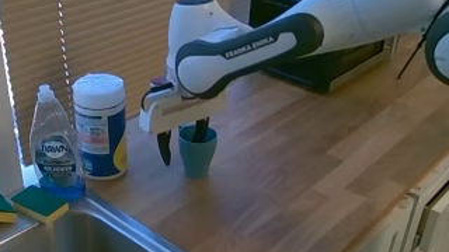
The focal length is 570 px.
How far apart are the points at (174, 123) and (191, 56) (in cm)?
22.5
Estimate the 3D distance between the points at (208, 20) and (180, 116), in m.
0.208
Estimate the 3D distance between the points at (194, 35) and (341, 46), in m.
0.268
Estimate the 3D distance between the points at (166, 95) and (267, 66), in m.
0.257
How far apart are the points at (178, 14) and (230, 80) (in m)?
0.177
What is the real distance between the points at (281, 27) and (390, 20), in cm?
14.5
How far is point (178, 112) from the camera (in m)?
1.099
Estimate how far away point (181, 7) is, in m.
0.987
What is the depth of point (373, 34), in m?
0.792
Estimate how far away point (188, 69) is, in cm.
91.3
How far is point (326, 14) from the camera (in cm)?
79.8
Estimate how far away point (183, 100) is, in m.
1.085
